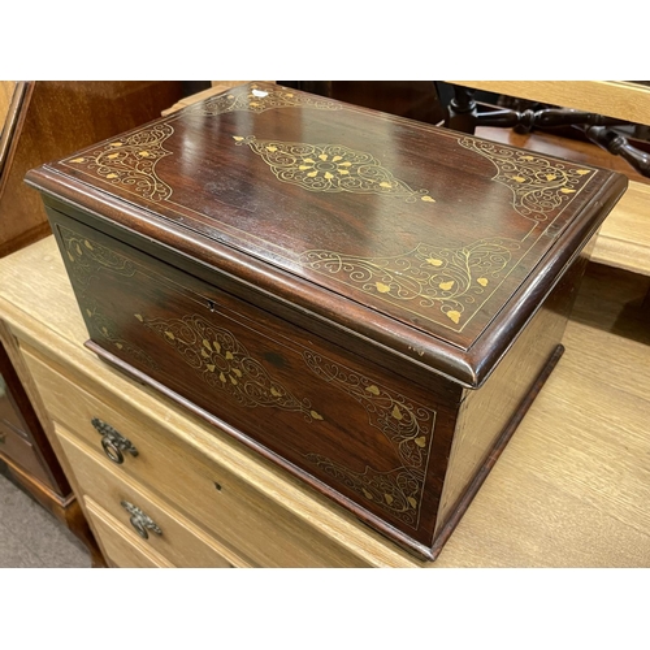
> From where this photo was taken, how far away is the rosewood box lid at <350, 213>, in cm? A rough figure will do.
About 69 cm from the camera.
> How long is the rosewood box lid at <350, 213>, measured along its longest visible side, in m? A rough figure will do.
Looks like 0.41 m.
